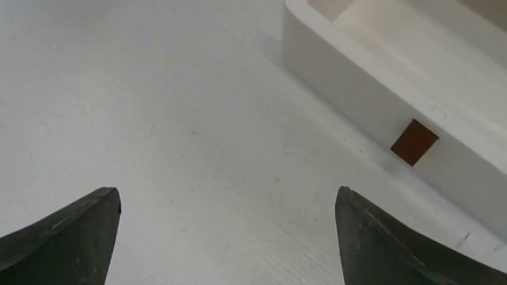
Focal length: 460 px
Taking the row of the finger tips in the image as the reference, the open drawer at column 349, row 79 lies above it.
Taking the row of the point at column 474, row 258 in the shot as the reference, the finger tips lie above it.
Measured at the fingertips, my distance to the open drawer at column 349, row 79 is 19.7 centimetres.
